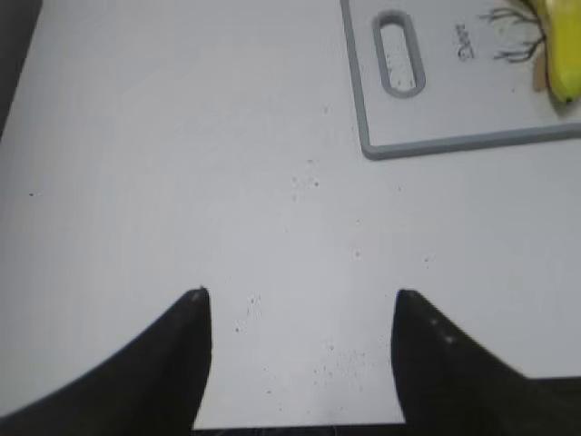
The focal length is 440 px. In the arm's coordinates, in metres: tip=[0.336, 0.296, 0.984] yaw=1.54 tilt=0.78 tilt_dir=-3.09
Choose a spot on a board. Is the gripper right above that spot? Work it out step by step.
Board: pixel (454, 140)
Going straight down, the gripper lands at: (319, 374)
Gap right in the picture: about 0.121 m
Gap up in the picture: about 0.194 m
Picture right, in the arm's axes = (cos(yaw), sin(yaw)) = (cos(1.54), sin(1.54)) = (0.031, 1.000)
Picture up, in the arm's axes = (-sin(yaw), cos(yaw)) = (-1.000, 0.031)
Move = gap right * picture right + gap up * picture up = 0.121 * (0.031, 1.000) + 0.194 * (-1.000, 0.031) = (-0.190, 0.127) m
Goal = tip + move = (0.336, 0.296) + (-0.190, 0.127) = (0.146, 0.423) m
Distance to move = sqrt((-0.190)^2 + 0.127^2) = 0.229 m
Lined up (within 0.02 m)? 0.229 >= 0.02, so no
